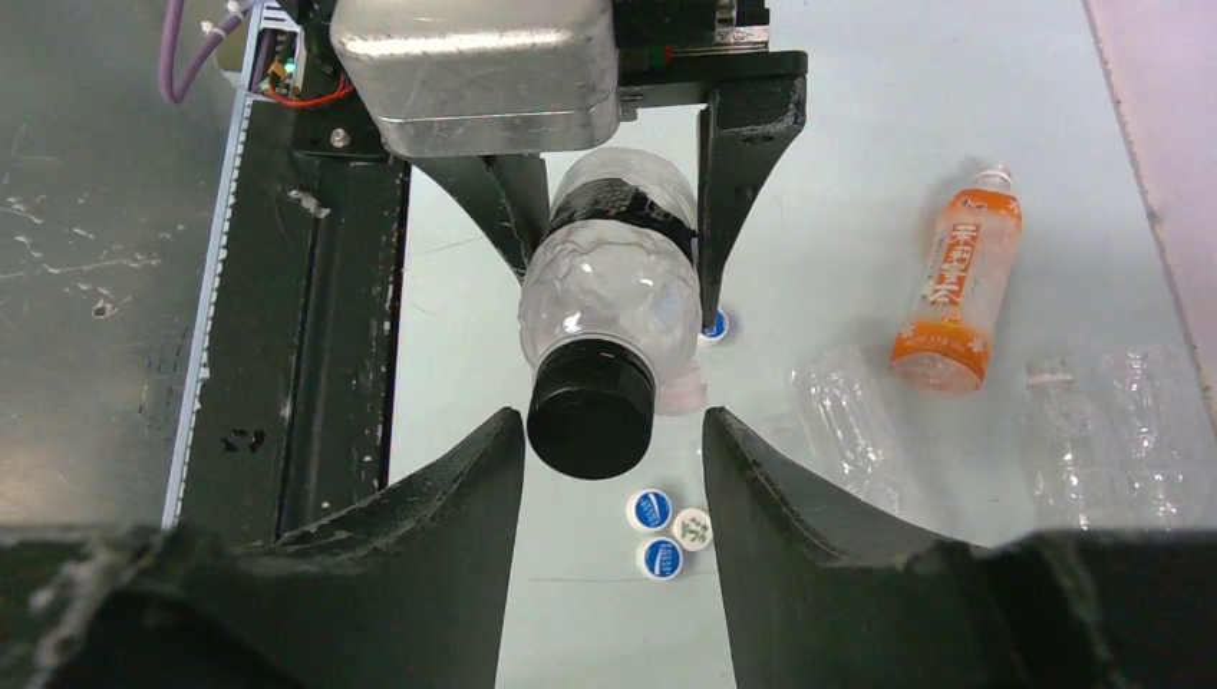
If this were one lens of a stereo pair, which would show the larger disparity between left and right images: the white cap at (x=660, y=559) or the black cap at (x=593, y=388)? The black cap.
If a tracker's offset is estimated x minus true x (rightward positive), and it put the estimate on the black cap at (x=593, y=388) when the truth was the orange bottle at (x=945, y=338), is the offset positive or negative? Negative.
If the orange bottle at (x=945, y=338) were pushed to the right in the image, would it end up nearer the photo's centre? No.
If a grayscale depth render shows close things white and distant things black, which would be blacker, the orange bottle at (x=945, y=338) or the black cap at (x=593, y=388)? The orange bottle.
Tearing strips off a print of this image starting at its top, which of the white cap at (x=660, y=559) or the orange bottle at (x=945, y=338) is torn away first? The orange bottle.
